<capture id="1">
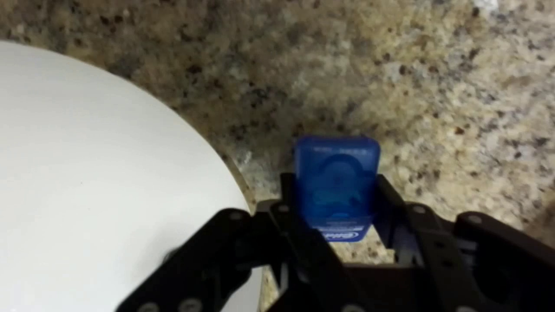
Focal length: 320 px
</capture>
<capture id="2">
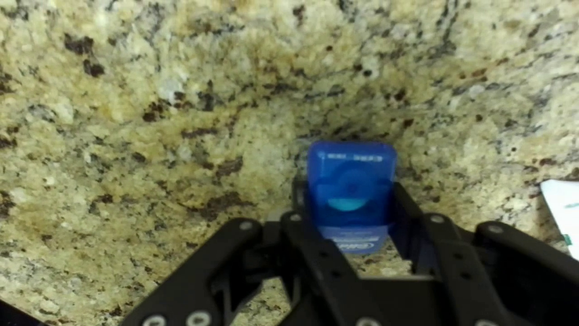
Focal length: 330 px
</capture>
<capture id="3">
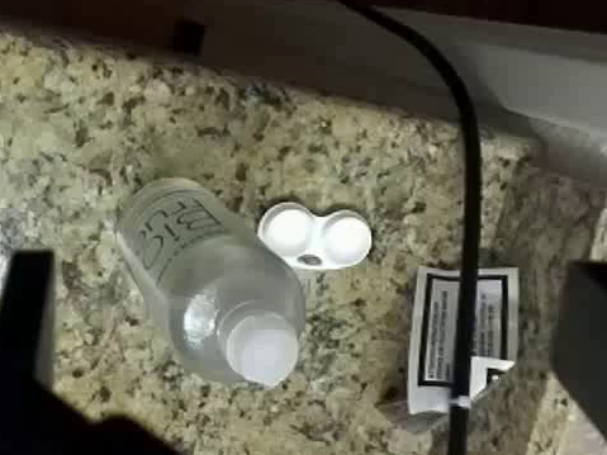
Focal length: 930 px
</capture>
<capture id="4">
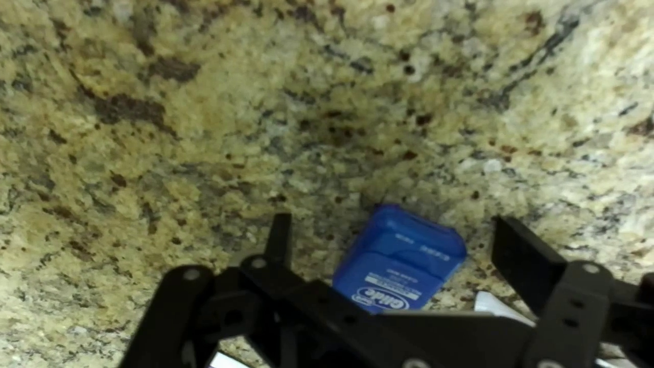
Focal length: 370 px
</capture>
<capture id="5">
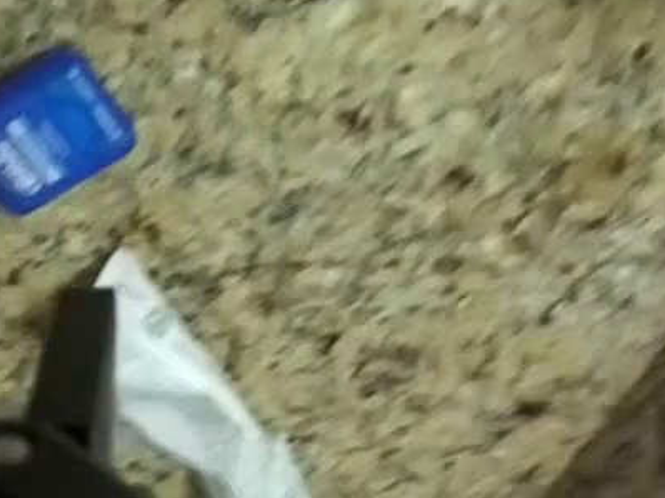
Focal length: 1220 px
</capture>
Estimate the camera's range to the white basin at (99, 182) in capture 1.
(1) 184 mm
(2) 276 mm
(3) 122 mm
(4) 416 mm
1

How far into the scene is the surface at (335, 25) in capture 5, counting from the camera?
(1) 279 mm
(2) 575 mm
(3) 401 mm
3

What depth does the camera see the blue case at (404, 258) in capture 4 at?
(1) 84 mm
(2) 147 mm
2

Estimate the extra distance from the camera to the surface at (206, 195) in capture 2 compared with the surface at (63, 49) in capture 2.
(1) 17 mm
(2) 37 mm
2

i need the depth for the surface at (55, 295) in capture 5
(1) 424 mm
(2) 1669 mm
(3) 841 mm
1

